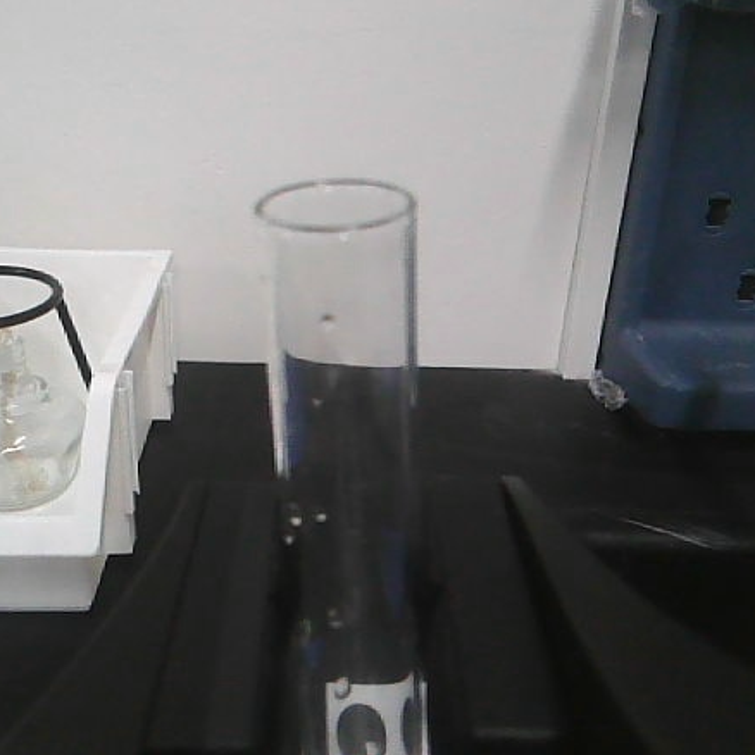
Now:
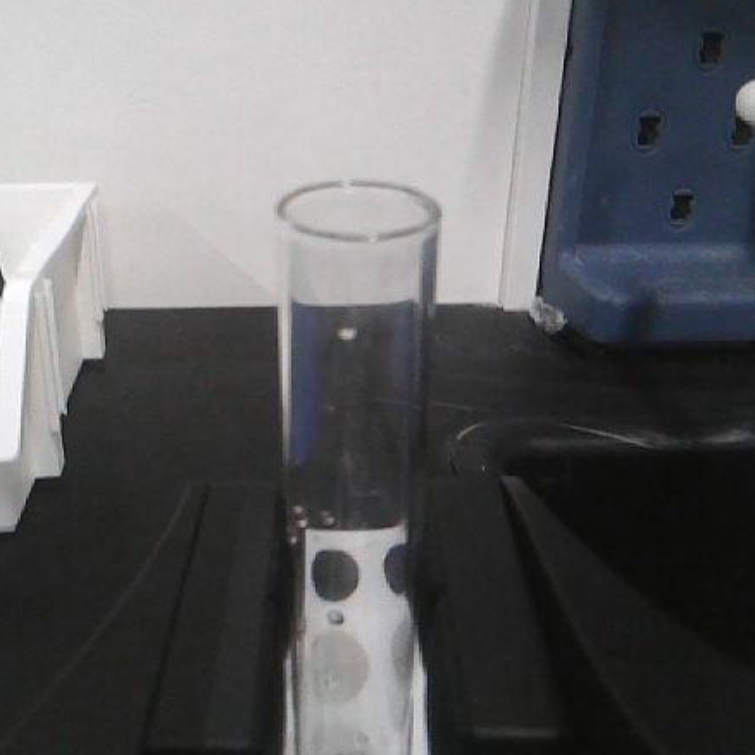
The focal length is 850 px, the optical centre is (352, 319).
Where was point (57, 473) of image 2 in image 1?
[129, 550]
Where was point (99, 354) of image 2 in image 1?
[167, 415]
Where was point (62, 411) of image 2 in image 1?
[136, 488]
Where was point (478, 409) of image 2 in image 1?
[535, 494]
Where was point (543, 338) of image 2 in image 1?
[602, 416]
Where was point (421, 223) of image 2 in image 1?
moved
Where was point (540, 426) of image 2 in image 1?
[597, 517]
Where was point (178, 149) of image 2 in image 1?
[249, 213]
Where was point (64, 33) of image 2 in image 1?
[146, 103]
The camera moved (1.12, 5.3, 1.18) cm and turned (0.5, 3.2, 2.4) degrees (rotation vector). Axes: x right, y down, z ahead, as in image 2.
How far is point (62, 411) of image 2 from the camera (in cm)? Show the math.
Same point in image 1: (136, 488)
Lens distortion: small
Without the rotation = (136, 488) rotated by (-0.5, -3.2, -2.4) degrees = (92, 509)
Disparity in y = 509 − 411 = 98 px
Pixels from centre = 509 − 319 = 190 px
Depth = (focal length × move down − pixels from centre × move ahead) ÷ disparity = (850 × 5.3 − 190 × 1.18) ÷ 98 = (4505 − 224.2) ÷ 98 = 4280.8 ÷ 98 = 43.7 cm
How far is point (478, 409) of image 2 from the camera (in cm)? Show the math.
Same point in image 1: (535, 494)
Lens distortion: small
Without the rotation = (535, 494) rotated by (-0.5, -3.2, -2.4) degrees = (493, 493)
Disparity in y = 493 − 409 = 84 px
Pixels from centre = 493 − 319 = 174 px
Depth = (focal length × move down − pixels from centre × move ahead) ÷ disparity = (850 × 5.3 − 174 × 1.18) ÷ 84 = (4505 − 205.32) ÷ 84 = 4299.68 ÷ 84 = 51.2 cm
